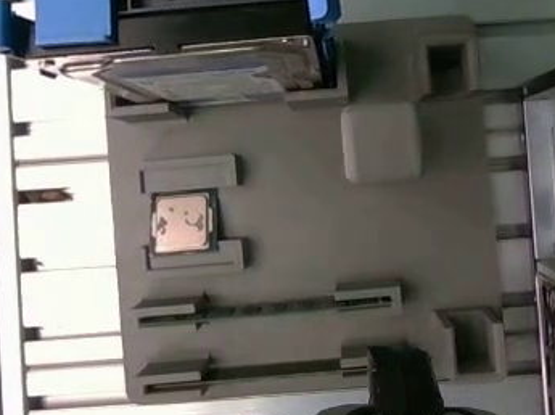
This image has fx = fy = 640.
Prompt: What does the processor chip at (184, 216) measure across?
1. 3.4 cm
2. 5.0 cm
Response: 1

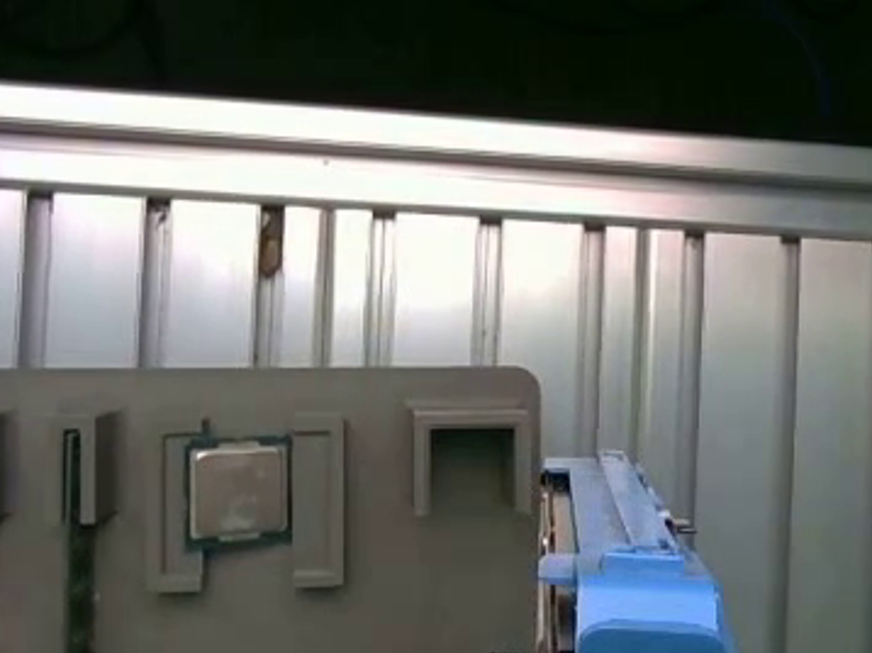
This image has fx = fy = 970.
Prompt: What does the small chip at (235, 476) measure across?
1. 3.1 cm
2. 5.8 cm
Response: 1

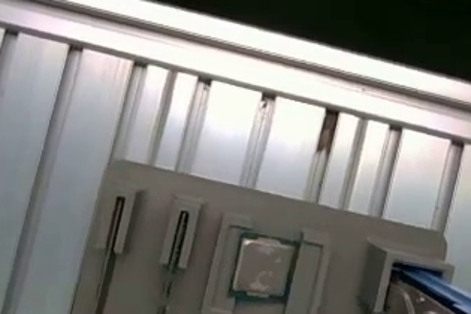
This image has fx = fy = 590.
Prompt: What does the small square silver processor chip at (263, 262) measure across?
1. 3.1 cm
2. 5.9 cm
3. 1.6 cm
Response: 1

